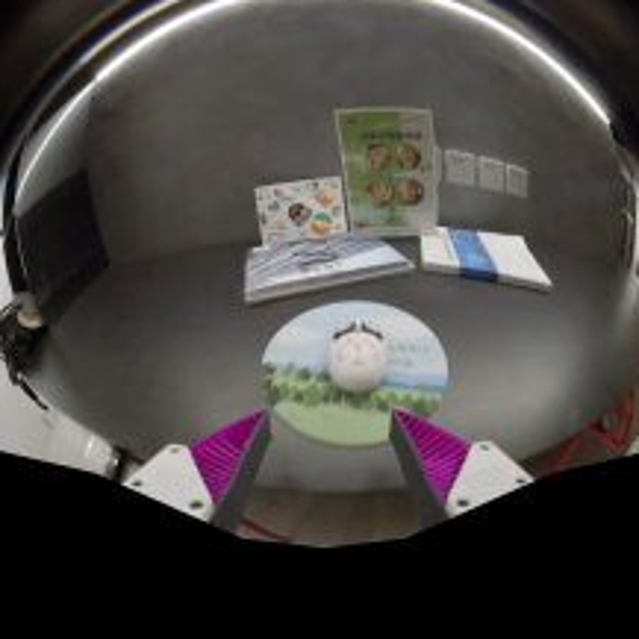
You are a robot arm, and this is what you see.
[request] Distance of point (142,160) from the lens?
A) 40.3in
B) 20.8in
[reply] B) 20.8in
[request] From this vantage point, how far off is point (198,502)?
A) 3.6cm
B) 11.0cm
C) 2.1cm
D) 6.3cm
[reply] D) 6.3cm
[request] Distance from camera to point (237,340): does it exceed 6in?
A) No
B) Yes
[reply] B) Yes
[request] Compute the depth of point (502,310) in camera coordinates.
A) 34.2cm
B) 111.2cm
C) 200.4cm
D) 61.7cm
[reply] A) 34.2cm
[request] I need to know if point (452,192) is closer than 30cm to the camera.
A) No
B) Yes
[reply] A) No
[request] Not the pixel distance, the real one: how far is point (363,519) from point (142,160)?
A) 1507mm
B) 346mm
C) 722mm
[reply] A) 1507mm
